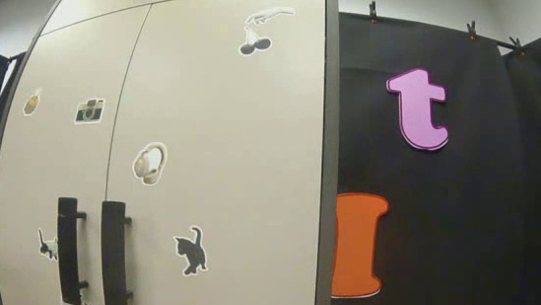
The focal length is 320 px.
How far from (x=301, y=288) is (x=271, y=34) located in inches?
14.63

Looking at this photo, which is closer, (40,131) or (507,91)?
(40,131)

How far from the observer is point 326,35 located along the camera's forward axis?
401 millimetres

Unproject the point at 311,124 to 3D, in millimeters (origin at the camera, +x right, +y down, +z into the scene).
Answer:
(48, -38, 367)

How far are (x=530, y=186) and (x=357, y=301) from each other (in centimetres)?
69.1

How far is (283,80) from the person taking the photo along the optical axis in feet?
1.262

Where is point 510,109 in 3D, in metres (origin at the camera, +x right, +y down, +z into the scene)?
(0.781, -0.214, 0.815)

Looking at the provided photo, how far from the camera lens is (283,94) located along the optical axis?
38.0 centimetres

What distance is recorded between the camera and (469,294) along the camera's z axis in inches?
26.78

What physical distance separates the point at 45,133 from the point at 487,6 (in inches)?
77.82

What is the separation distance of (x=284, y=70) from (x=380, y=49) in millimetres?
690

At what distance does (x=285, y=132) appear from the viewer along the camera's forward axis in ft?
1.203

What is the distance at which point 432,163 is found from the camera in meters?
0.805

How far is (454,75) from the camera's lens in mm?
875

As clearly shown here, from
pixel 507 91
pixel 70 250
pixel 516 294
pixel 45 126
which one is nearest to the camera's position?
pixel 70 250

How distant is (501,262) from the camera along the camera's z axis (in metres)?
0.690

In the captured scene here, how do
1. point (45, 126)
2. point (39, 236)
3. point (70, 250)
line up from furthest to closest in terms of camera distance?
1. point (45, 126)
2. point (39, 236)
3. point (70, 250)

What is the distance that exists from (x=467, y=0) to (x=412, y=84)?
989mm

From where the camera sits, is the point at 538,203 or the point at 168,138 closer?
the point at 168,138

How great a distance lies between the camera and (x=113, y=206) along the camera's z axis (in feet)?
1.042

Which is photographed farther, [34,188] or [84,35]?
[84,35]

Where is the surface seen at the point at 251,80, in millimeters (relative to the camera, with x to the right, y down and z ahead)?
(-24, -104, 387)

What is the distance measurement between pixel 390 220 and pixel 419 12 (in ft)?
3.380
